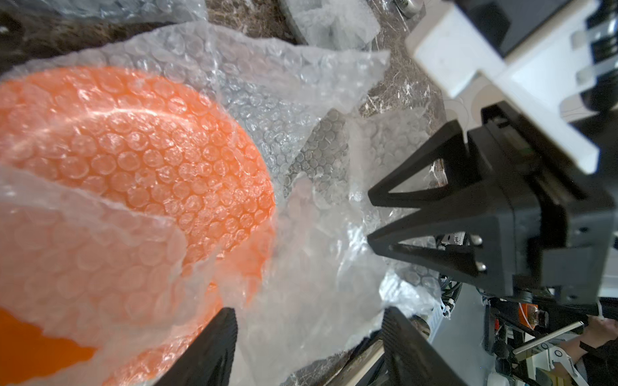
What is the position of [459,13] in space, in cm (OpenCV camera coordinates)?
(5.5, -6.1, 8.2)

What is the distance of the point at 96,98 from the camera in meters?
0.108

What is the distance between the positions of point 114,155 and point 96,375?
0.329 ft

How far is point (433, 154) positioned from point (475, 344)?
0.629m

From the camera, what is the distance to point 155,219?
0.124 m

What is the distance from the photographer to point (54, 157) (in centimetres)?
10.0

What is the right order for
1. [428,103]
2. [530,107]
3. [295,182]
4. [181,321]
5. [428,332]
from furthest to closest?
[428,103] > [428,332] > [295,182] > [181,321] > [530,107]

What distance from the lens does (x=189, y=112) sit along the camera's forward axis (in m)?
0.135

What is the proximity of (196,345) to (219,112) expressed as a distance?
4.83 inches

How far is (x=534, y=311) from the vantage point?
0.612m

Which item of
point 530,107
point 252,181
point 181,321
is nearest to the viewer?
point 530,107

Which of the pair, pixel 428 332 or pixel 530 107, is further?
pixel 428 332

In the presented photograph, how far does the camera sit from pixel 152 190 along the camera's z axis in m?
0.125

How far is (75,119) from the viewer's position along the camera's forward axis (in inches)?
4.10

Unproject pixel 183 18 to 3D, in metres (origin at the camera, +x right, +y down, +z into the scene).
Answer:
(-0.078, -0.102, 0.139)

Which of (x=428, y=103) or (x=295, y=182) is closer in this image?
(x=295, y=182)

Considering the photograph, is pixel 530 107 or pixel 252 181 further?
pixel 252 181

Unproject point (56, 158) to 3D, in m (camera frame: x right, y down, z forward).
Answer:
(-0.115, -0.015, 0.100)

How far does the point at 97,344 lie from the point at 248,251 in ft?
0.279

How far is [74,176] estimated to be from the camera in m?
0.104

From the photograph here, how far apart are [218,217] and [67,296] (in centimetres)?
7.4

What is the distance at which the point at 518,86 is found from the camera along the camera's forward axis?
0.089m

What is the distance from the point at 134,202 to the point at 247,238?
7.1 centimetres
